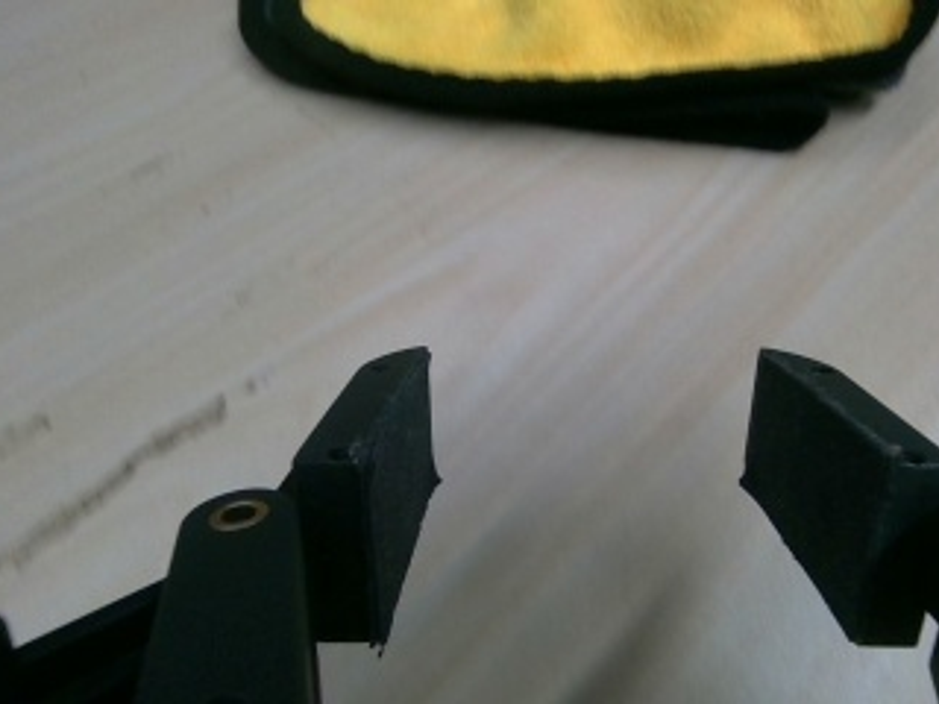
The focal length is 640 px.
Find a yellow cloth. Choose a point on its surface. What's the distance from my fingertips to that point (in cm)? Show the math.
Where the fingertips would meet: at (591, 394), depth ≈ 11.4 cm
Yellow cloth: at (564, 39), depth ≈ 19.0 cm
Ahead = object depth - fingertip depth = 19.0 - 11.4 = 7.6 cm
Right of the fingertips ≈ -0.1 cm
Down from the fingertips ≈ -10.1 cm
Straight-line distance = √(ahead² + right² + down²) = √(7.6² + (-0.1)² + (-10.1)²) = 12.6 cm
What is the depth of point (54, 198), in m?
0.173
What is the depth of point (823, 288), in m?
0.157
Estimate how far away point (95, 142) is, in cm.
18.5
